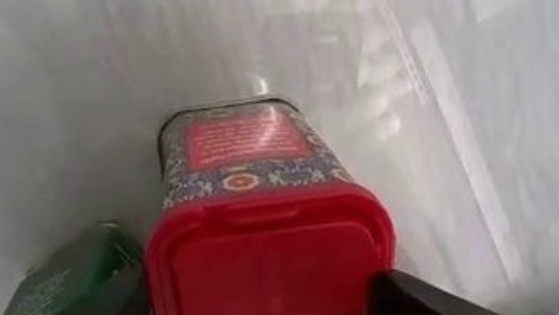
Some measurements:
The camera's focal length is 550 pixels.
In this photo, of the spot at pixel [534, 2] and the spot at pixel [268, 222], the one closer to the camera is the spot at pixel [268, 222].
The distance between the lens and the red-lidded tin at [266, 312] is ten centimetres.
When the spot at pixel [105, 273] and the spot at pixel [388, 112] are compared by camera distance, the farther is the spot at pixel [388, 112].
